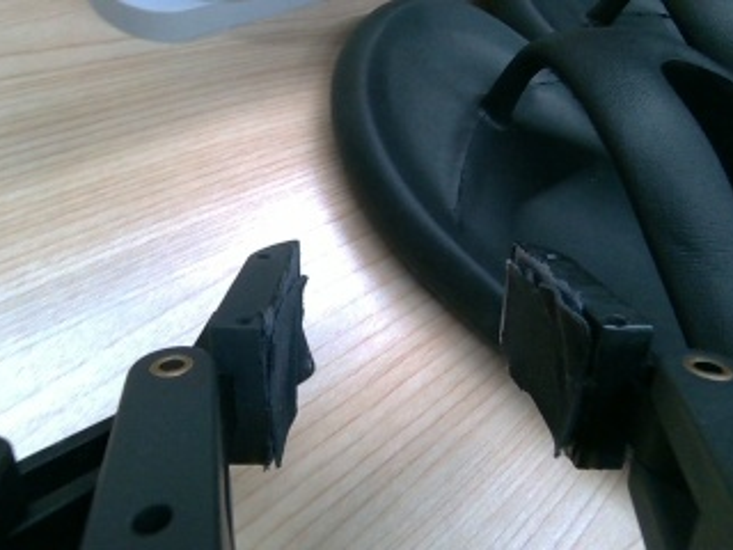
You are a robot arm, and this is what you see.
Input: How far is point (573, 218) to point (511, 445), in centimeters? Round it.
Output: Roughly 8 centimeters.
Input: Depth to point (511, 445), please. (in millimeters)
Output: Roughly 152 millimeters.
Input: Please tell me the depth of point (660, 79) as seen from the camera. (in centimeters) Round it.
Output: Roughly 14 centimeters.
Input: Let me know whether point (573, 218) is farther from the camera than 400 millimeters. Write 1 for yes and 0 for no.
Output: 0
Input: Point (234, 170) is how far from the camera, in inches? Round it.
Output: Roughly 6 inches.
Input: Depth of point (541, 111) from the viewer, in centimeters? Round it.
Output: Roughly 19 centimeters.
